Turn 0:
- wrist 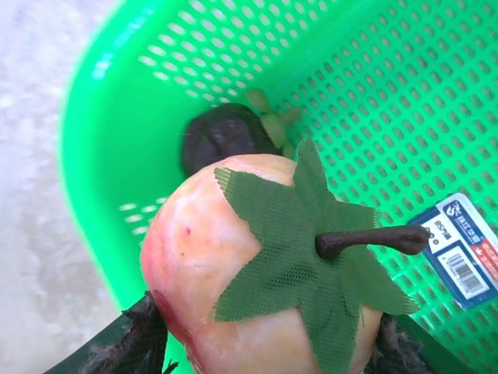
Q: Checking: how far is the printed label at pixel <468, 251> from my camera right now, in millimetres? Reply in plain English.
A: About 183 mm.
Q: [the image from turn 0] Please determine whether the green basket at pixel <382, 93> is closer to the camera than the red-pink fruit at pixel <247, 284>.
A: Nope.
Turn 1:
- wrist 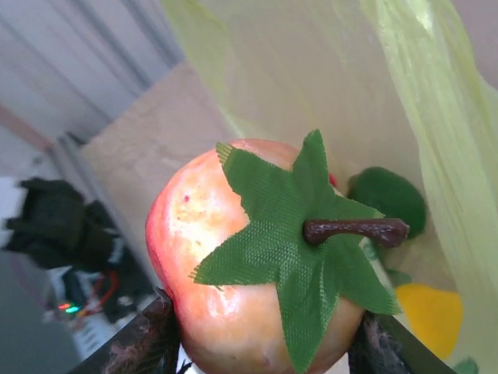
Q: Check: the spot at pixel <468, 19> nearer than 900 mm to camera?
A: Yep.
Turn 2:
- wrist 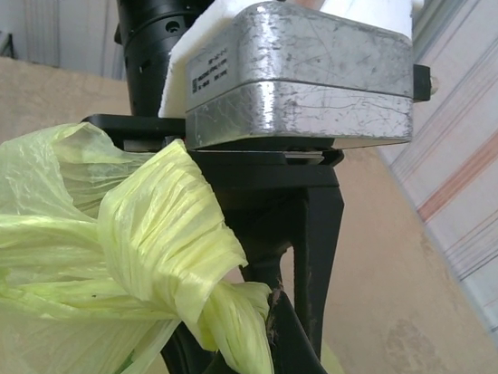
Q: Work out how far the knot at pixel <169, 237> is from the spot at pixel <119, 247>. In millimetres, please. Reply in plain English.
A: Just about 12 mm.
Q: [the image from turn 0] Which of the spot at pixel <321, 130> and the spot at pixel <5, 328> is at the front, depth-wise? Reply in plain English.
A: It looks like the spot at pixel <321, 130> is nearer.
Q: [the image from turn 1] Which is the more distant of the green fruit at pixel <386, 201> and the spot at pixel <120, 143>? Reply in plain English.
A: The farther one is the spot at pixel <120, 143>.
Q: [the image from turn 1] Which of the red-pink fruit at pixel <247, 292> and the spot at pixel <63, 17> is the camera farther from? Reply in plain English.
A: Probably the spot at pixel <63, 17>.
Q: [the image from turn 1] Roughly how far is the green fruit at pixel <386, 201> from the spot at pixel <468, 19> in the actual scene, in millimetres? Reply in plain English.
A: Close to 328 mm.
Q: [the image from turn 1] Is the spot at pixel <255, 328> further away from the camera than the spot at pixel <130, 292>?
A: Nope.
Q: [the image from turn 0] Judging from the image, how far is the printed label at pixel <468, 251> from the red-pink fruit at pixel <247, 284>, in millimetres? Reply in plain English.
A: ~165 mm
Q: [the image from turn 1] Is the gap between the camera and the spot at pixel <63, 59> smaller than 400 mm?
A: Nope.
